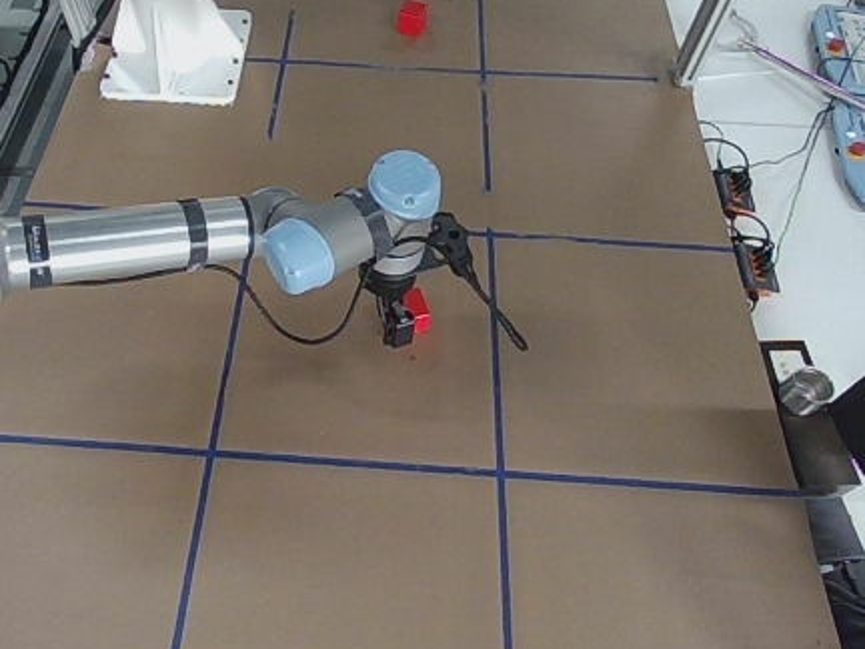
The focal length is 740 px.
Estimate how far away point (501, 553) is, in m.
0.950
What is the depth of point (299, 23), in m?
1.557
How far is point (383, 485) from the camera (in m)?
1.000
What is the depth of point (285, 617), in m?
0.908
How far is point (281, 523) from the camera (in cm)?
97.1
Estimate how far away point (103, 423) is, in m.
1.051
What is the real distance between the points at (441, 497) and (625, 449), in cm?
27.1
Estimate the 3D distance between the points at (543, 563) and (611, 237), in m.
0.546
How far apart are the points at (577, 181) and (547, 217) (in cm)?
10.3
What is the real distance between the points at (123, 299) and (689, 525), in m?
0.873
